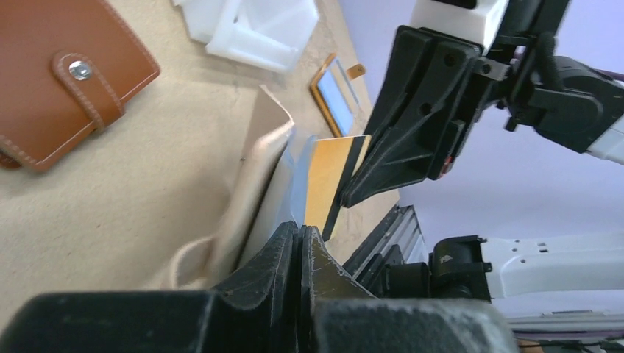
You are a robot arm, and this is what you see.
Q1. How far into the scene is the surface at 371,233, counting from the camera? No need to be exact.
A1. 0.52 meters

Q2. Which would the camera see as farther away: the surface at 157,140 or the surface at 291,219?
A2. The surface at 157,140

Q3. What distance separates the surface at 263,42 from the camera? No need to be exact.
A3. 0.29 meters

